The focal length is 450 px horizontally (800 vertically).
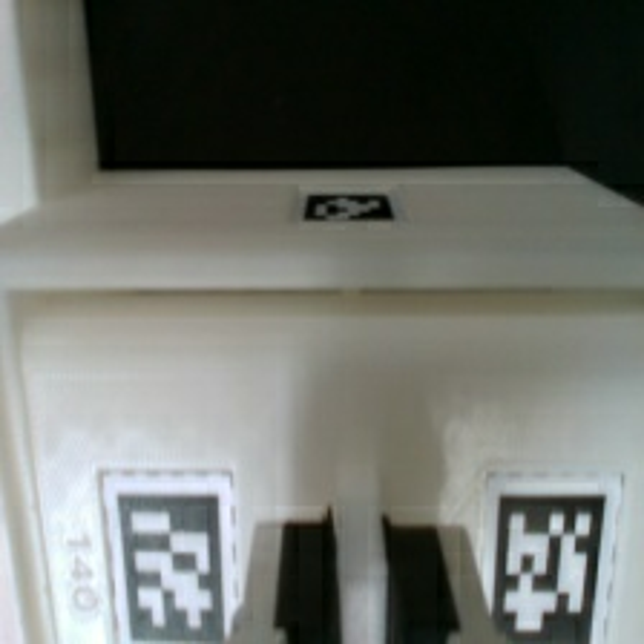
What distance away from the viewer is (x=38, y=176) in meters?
0.106

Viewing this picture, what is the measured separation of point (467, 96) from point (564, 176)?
0.099 feet

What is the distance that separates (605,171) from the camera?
132 mm

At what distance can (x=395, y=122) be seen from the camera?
131 mm

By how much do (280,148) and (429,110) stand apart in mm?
43

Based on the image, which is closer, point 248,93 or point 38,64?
point 38,64

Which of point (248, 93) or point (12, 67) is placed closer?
point (12, 67)

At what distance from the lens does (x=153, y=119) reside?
0.131 metres

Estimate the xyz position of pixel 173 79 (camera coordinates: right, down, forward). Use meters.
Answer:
(-0.043, -0.038, 0.130)

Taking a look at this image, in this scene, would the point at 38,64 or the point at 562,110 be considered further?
the point at 562,110

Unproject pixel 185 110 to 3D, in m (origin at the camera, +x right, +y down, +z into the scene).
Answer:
(-0.041, -0.033, 0.131)

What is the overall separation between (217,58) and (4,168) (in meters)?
0.054

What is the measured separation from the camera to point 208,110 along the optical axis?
0.131 m

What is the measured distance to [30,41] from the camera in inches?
4.08

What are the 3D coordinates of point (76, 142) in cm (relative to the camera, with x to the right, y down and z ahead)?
(-6.7, -2.6, 12.3)

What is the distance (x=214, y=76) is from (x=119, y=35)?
1.06 inches

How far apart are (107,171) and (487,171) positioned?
110 mm

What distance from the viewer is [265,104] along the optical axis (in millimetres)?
130

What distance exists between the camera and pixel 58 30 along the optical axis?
115 millimetres

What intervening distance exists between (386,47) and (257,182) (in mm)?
42

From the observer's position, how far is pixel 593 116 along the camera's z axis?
0.426ft
